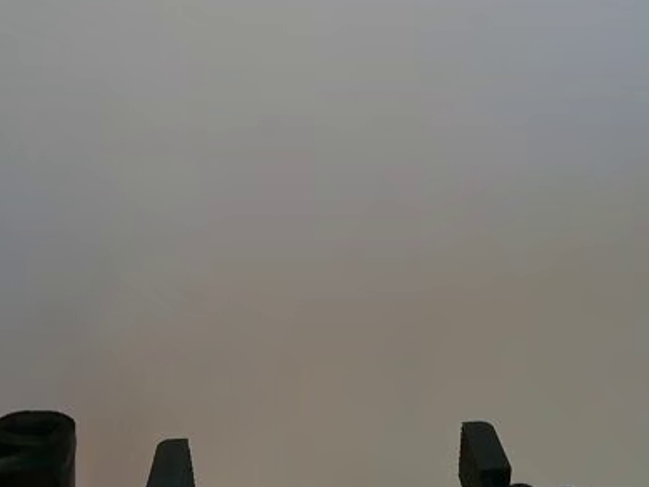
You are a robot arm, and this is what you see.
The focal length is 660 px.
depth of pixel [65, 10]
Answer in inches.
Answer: 18.3in.
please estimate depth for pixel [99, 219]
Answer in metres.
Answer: Depth: 0.492m.
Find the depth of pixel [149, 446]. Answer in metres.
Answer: About 0.527m.
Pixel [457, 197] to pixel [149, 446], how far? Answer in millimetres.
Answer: About 314mm apart.
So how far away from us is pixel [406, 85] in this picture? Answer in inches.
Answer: I'd estimate 17.1in.
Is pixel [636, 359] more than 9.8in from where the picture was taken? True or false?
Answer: True.
